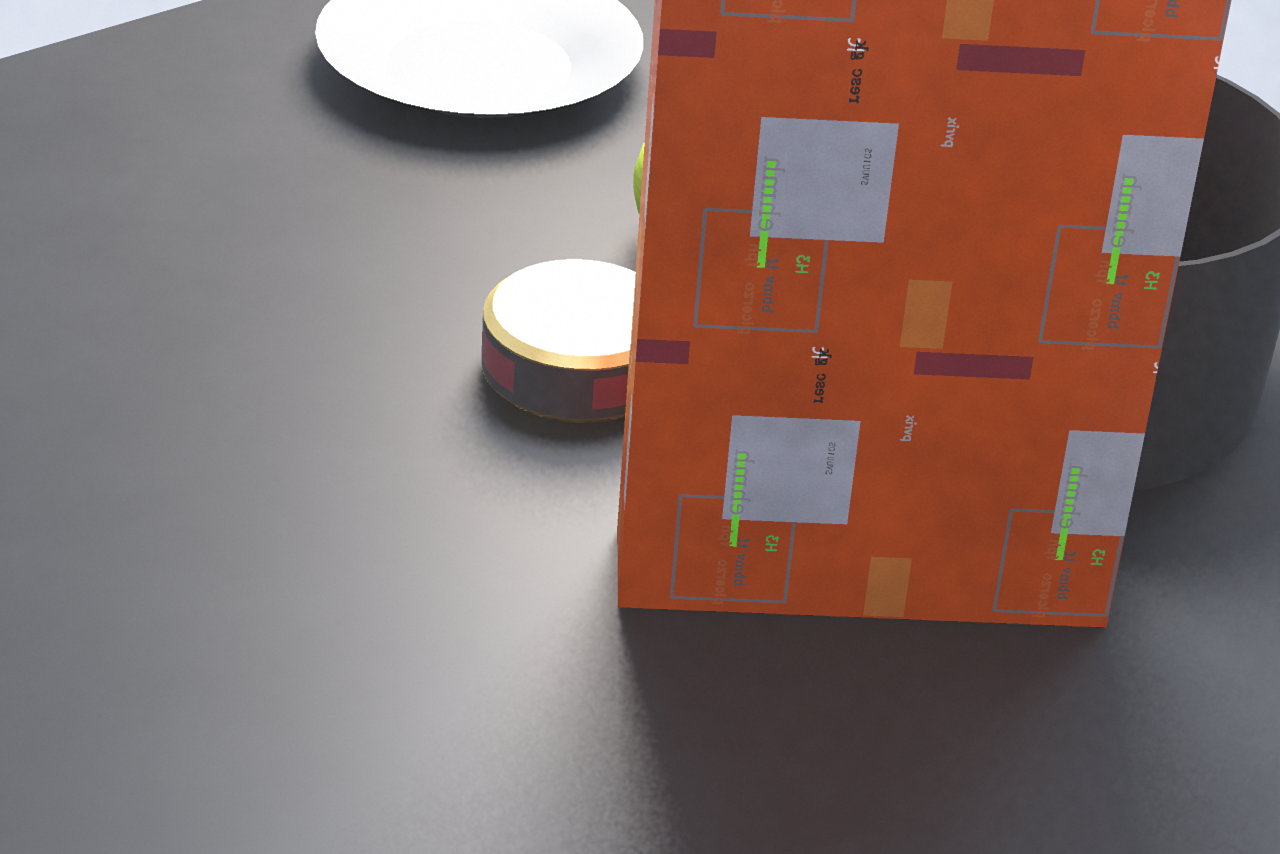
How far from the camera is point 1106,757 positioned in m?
1.083

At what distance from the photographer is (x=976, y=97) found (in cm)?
100.7

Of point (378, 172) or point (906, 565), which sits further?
point (378, 172)

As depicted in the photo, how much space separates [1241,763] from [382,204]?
20.24 inches

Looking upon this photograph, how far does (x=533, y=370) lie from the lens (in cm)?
122.5

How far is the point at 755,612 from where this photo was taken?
44.86 inches

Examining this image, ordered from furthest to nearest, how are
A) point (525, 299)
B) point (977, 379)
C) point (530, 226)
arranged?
point (530, 226) > point (525, 299) > point (977, 379)

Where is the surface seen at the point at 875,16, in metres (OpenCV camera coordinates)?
(0.081, -0.141, 0.988)

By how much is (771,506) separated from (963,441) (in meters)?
0.078

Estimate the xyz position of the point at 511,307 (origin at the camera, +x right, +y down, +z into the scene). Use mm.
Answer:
(-56, -52, 1247)

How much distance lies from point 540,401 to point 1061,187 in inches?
11.47

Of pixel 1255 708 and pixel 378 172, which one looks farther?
pixel 378 172

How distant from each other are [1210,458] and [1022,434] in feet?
0.586

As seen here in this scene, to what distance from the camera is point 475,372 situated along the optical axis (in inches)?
49.88

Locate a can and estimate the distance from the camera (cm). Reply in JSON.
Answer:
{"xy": [561, 339], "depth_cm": 122.9}

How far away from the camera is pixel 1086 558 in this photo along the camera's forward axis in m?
1.125

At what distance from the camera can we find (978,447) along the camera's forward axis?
1.094m

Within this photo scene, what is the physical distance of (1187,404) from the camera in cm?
120.6
